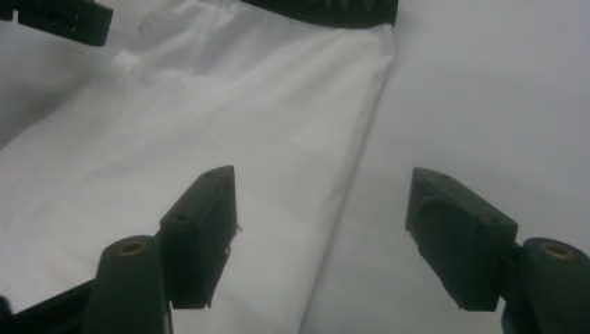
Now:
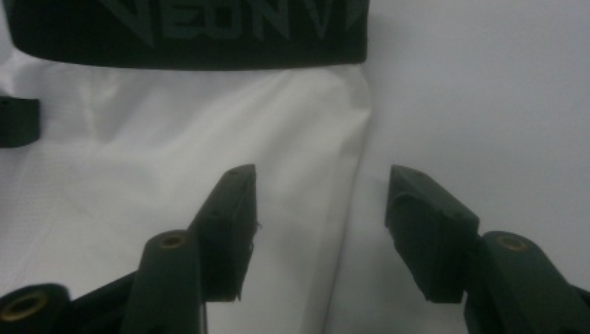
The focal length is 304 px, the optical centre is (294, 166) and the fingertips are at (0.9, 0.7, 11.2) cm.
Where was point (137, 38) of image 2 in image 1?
out of view
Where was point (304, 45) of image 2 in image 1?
[356, 11]
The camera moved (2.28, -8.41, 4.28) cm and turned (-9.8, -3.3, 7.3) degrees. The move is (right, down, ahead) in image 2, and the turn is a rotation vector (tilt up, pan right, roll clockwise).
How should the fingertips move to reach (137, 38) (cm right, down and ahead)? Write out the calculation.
In image 1: out of view, so can't triangulate
Estimated depth ≈ 12.3 cm
Right of the camera = (x - centre x) × depth / focal length = (137 - 294) × 12.3 / 304 = -6.4 cm
Down from the camera = (y - centre y) × depth / focal length = (38 - 166) × 12.3 / 304 = -5.2 cm
Offset = (right, down, depth) - fingertips = (-6.4, -5.2, 12.3) - (0.9, 0.7, 11.2) = (-7.3, -5.9, 1.1) cm
Would closing now pinch that exact spot? no
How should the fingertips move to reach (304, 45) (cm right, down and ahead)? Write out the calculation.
In image 1: (356, 11)
Lens distortion: small
Without the rotation = (356, 11) rotated by (9.8, 3.3, -7.3) degrees = (356, -73)
Shift in y = -73 - 45 = -118 px
Pixels from centre = -73 - 166 = -239 px
Depth = (focal length × move down - pixels from centre × move ahead) / shift = (304 × (-8.41) - (-239) × 4.28) / (-118) = (-2556.64 - (-1022.92)) / (-118) = -1533.72 / (-118) = 13.0 cm
Right of the camera = (x - centre x) × depth / focal length = (304 - 294) × 13.0 / 304 = 0.4 cm
Down from the camera = (y - centre y) × depth / focal length = (45 - 166) × 13.0 / 304 = -5.2 cm
Offset = (right, down, depth) - fingertips = (0.4, -5.2, 13.0) - (0.9, 0.7, 11.2) = (-0.5, -5.9, 1.8) cm
Would closing now pinch that exact spot? no
